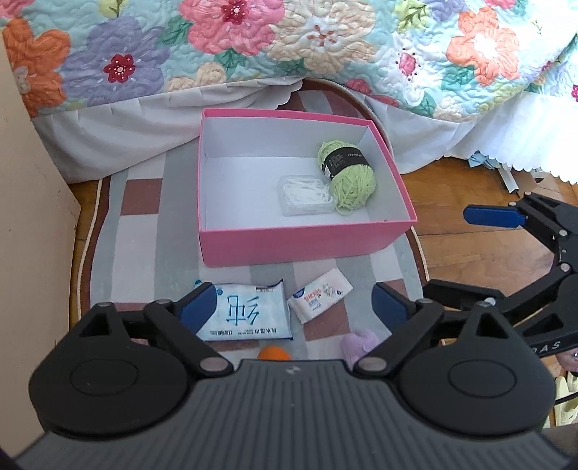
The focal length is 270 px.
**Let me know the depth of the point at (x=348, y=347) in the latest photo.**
12.8 in

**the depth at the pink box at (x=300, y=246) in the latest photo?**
13.4 in

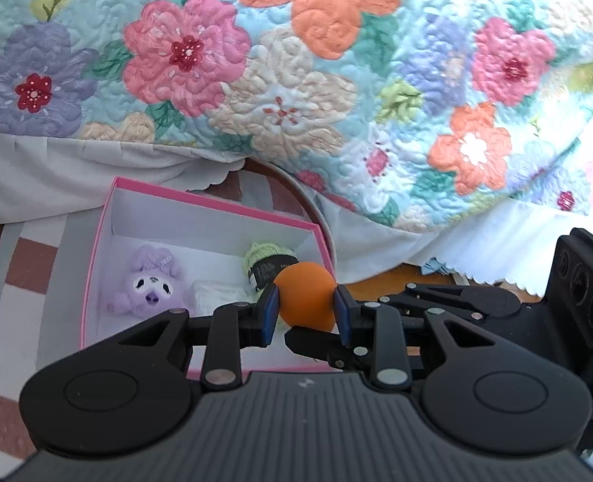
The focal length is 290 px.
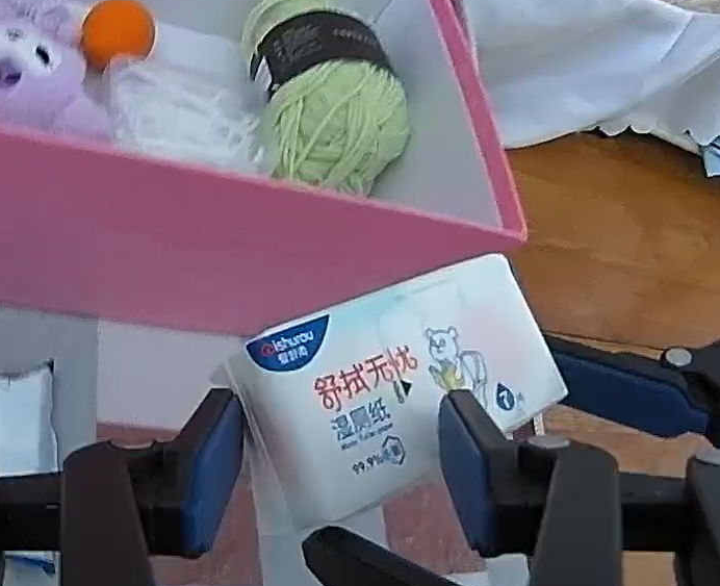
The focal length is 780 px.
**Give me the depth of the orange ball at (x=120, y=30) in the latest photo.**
14.3 in

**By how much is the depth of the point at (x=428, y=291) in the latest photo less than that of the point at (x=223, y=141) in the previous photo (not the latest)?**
7.1 in

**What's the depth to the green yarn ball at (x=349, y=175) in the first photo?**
16.3 in

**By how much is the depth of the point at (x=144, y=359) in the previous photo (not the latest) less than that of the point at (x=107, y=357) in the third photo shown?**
10.1 in

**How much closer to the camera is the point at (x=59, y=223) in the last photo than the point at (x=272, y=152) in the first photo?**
8.2 in

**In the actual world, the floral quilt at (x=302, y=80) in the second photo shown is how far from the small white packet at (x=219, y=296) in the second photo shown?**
10.7 in

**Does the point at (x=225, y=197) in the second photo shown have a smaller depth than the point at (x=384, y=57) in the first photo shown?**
No

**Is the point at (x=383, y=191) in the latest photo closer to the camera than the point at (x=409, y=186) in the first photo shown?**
Yes

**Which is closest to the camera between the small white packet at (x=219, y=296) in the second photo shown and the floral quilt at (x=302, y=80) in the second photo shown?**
The floral quilt

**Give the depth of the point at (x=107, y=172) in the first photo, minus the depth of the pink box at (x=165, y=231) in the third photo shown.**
3.8 in

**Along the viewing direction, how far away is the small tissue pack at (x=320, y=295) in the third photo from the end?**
14.0 in

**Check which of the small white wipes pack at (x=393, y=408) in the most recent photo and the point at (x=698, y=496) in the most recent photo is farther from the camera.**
The small white wipes pack at (x=393, y=408) in the most recent photo

